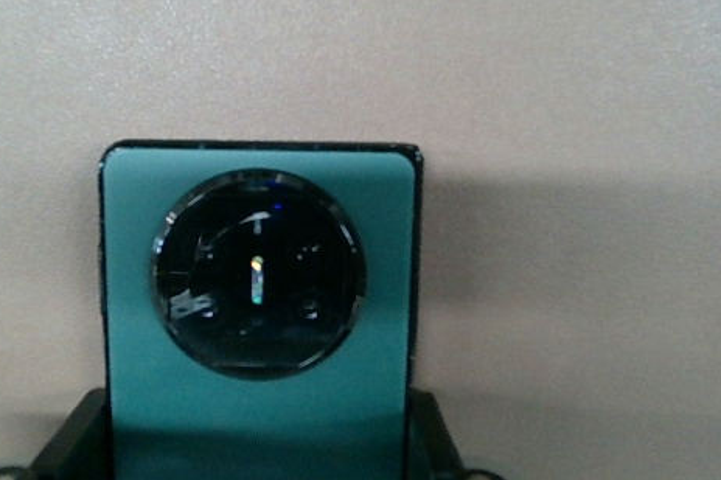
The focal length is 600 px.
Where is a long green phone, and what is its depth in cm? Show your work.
Position in the image: (258, 351)
Edge pixels: (107, 354), (411, 354)
Apparent size = 411 − 107 = 304 px
True size ≈ 6.9 cm
Depth = focal length × true size ÷ apparent size = 600 × 6.9 ÷ 304 = 13.6 cm
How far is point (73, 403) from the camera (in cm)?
14.8
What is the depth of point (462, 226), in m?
0.144
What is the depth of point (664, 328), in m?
0.149
